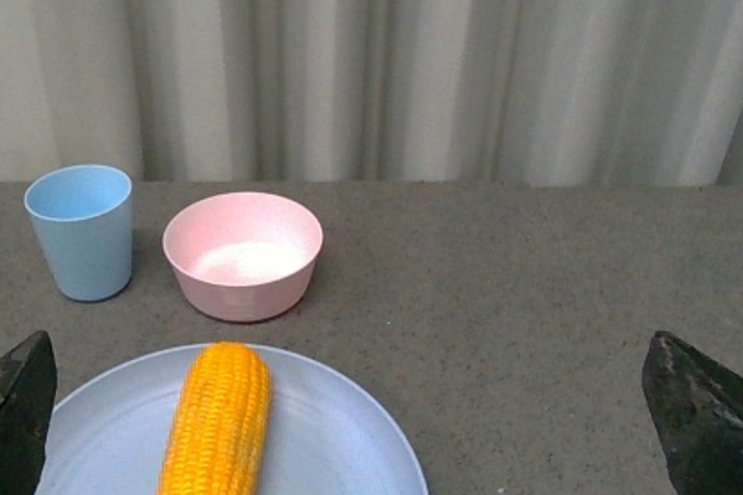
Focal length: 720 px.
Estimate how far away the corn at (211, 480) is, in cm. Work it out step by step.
True size ~ 4.8 cm
Endpoints: (163, 470), (254, 489)
Apparent size = sqrt((254 - 163)**2 + (489 - 470)**2) = 93 px
Distance = focal length * true size / apparent size = 720 * 4.8 / 93 = 37.2 cm
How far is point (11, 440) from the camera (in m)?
0.085
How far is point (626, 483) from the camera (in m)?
0.403
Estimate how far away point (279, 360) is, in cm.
45.3
